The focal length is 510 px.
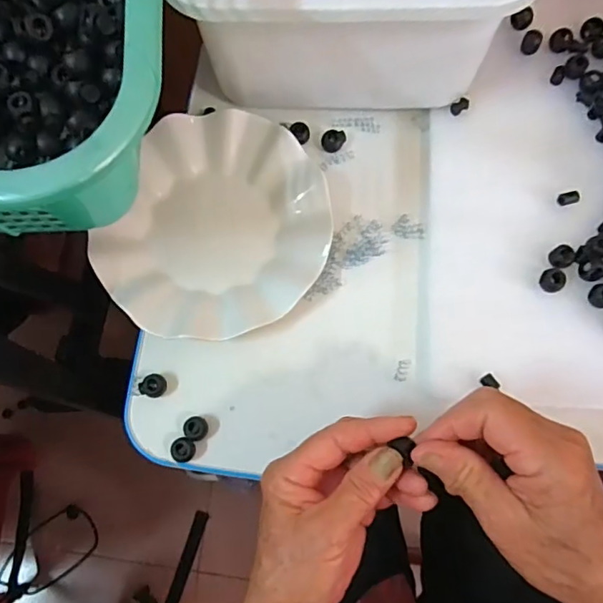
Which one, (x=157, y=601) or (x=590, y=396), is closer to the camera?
(x=590, y=396)

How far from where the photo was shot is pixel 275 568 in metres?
0.270

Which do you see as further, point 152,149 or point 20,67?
point 152,149

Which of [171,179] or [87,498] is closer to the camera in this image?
[171,179]

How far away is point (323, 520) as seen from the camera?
0.886 ft

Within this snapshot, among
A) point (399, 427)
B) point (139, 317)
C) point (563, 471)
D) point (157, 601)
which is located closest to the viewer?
point (563, 471)

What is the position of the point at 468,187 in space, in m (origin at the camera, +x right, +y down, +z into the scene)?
(0.133, -0.088, 0.431)

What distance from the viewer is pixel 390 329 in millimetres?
399

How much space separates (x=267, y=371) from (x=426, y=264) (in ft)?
0.493

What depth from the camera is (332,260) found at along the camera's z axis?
41.3cm

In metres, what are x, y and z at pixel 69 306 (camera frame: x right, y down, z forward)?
(-0.241, 0.008, 0.525)

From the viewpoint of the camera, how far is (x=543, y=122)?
1.469 feet

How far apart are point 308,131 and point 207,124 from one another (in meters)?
0.083

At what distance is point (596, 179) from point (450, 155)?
0.116 m

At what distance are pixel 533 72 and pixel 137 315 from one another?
37.9 centimetres

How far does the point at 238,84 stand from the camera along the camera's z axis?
434 millimetres

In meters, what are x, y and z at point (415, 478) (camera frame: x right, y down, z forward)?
(0.065, 0.103, 0.289)

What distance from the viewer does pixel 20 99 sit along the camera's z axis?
0.307 metres

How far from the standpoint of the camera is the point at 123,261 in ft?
1.296

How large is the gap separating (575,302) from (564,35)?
23.1cm

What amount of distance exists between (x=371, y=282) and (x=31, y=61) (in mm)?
265

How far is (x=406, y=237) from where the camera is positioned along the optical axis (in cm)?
42.1

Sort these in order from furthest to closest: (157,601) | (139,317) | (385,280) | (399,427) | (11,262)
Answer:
(157,601)
(11,262)
(385,280)
(139,317)
(399,427)
